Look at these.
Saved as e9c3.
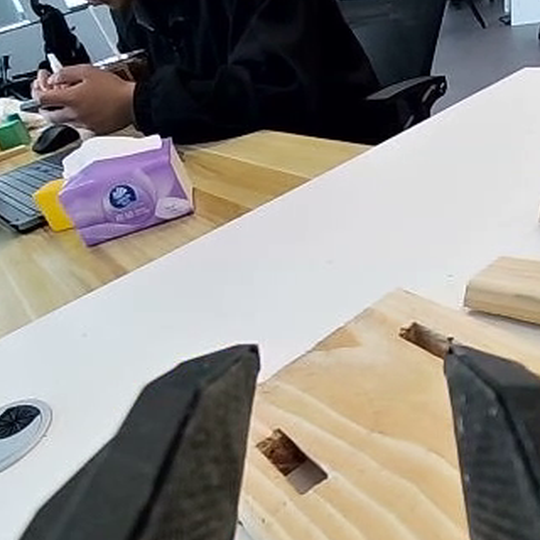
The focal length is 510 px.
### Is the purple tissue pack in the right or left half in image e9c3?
Left

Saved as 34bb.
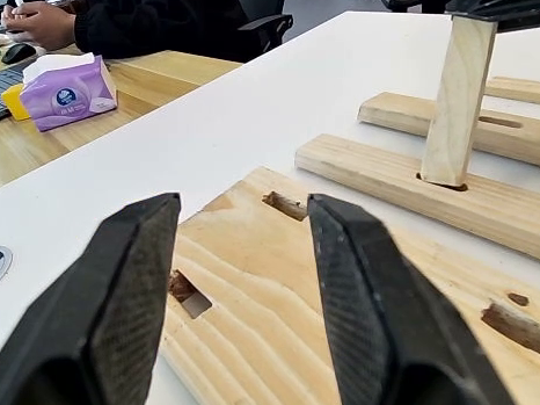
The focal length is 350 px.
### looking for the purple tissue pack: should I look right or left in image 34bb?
Left

